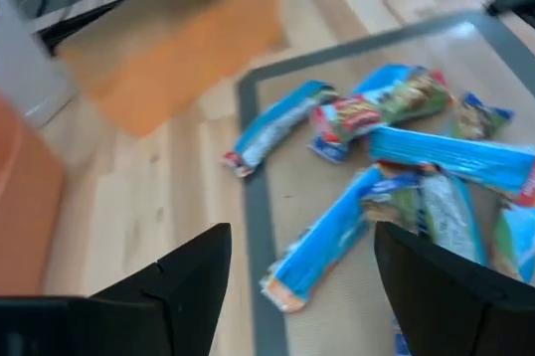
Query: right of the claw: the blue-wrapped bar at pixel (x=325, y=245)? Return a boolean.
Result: True
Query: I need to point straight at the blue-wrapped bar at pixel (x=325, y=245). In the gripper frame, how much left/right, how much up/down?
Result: 2.6 cm to the right; 7.0 cm down
